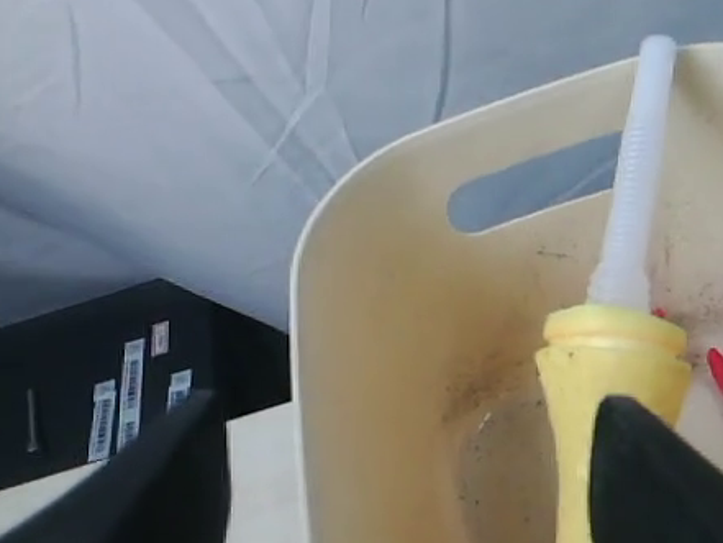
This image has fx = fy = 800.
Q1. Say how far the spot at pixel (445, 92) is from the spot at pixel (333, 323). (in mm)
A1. 234 mm

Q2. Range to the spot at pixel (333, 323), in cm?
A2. 24.9 cm

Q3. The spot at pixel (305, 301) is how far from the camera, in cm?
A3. 23.8 cm

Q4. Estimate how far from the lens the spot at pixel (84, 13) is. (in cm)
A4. 40.1 cm

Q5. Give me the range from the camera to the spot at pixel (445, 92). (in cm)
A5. 44.5 cm

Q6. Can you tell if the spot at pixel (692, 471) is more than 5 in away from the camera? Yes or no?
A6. no

